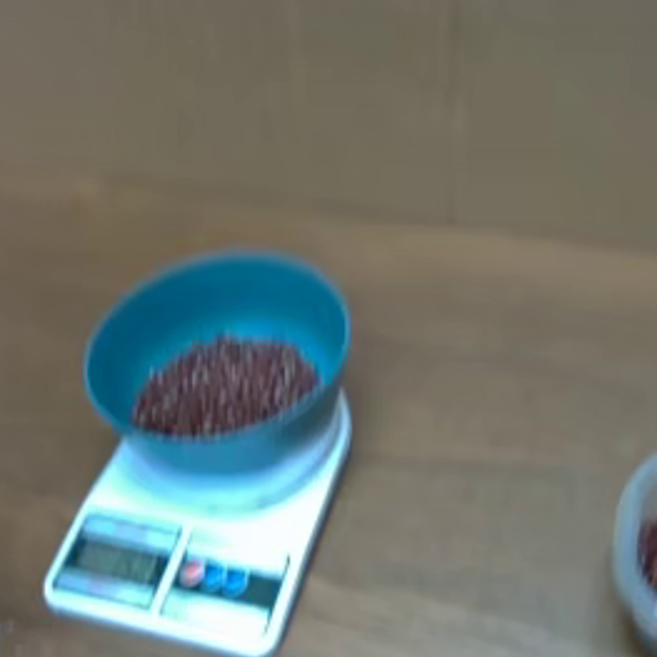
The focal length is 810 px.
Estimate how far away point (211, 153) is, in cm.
78.0
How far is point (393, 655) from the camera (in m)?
0.465
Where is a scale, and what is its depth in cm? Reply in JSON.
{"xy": [178, 568], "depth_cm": 49.2}
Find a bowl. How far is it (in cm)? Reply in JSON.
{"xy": [233, 293], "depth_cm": 57.8}
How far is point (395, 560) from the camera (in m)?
0.508
